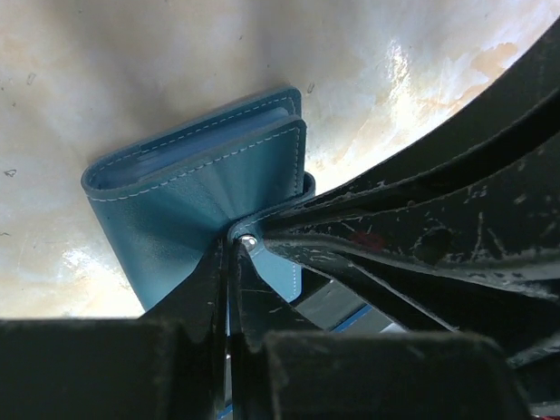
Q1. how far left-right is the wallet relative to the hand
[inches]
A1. left by 0.5 inches

